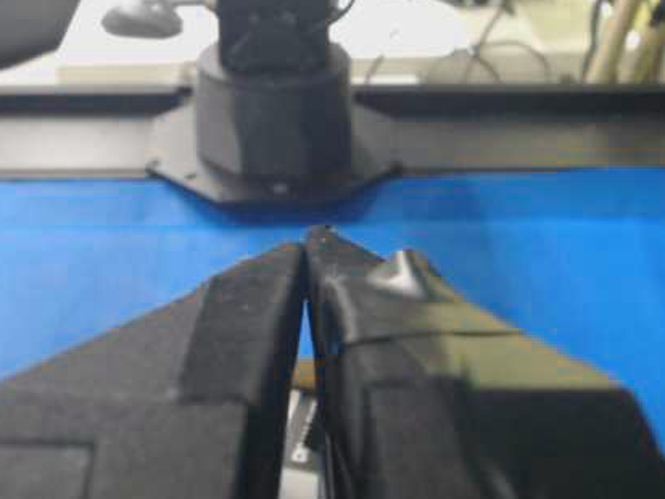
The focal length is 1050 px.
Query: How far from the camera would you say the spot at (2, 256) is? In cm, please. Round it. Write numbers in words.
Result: Seventy-one centimetres
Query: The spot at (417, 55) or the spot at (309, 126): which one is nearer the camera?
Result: The spot at (309, 126)
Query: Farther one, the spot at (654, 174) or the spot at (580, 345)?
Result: The spot at (654, 174)
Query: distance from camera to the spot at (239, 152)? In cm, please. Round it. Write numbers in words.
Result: Seventy-nine centimetres
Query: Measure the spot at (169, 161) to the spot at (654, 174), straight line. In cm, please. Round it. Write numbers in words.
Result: Thirty-nine centimetres
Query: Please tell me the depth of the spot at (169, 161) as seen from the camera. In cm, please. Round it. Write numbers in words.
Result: Eighty-two centimetres
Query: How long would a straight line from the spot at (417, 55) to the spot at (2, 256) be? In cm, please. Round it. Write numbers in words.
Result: Eighty-eight centimetres
